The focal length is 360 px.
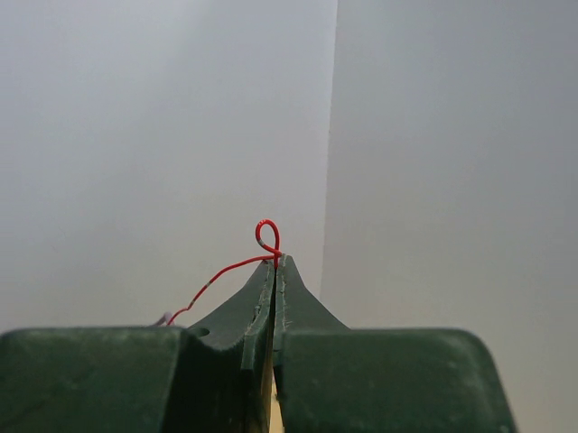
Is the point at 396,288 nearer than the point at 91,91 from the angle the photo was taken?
No

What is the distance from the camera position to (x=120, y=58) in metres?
0.485

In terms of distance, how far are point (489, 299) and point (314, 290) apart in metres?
0.393

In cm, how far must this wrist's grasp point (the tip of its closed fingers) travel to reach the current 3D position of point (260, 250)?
58.5

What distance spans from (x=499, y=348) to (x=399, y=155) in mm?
369

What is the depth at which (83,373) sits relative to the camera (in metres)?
0.031

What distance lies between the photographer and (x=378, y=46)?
649 millimetres

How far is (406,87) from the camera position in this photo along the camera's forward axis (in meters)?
0.621

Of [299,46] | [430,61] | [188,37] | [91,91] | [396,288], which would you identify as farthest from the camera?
[396,288]

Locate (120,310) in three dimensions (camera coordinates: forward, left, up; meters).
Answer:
(0.585, 0.281, -0.152)

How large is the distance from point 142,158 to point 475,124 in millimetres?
512

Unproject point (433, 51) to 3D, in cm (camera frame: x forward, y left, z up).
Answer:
(57.0, -23.1, 27.0)

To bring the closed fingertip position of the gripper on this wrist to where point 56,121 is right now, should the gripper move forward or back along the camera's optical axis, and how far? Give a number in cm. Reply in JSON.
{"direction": "forward", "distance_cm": 31.2}

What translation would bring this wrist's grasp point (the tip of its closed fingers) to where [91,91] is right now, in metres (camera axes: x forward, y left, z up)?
(0.327, 0.264, 0.191)

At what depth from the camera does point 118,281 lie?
1.871 feet

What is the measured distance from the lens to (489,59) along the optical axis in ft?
1.669

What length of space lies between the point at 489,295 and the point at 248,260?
0.413 metres

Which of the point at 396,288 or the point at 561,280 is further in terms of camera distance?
the point at 396,288

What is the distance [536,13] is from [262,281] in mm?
556

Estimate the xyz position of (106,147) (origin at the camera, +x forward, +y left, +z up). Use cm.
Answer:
(50.6, 26.4, 10.2)

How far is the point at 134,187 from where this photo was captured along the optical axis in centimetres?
54.5

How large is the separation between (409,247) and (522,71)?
33.7 centimetres

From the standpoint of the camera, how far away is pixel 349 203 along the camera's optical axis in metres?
0.787

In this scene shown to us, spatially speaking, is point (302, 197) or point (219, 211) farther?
point (302, 197)

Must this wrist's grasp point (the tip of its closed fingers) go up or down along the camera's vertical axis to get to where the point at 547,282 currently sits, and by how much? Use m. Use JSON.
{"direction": "down", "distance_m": 0.072}

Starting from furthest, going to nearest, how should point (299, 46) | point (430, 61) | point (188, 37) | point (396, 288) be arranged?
point (396, 288)
point (299, 46)
point (430, 61)
point (188, 37)

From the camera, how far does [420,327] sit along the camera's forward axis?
69.2 cm
